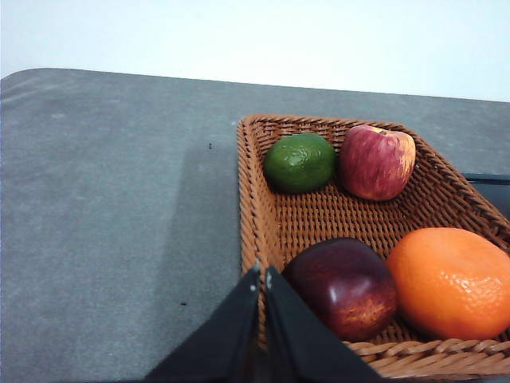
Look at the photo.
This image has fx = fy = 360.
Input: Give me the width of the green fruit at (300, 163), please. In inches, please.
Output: 2.8
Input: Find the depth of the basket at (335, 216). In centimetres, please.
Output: 34.3
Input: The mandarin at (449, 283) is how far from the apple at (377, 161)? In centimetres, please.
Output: 14.8
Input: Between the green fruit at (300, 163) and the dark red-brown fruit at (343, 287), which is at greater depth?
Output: green fruit
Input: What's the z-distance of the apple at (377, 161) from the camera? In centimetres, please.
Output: 33.2
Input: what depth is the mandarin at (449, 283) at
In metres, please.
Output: 0.206
